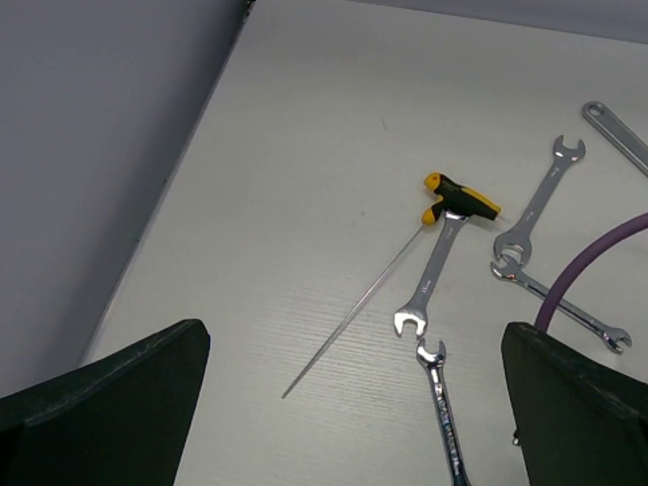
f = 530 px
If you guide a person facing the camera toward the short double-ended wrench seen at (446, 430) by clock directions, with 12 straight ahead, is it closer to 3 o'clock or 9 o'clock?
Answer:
9 o'clock
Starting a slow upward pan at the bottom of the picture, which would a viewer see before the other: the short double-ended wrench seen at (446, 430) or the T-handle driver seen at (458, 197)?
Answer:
the short double-ended wrench
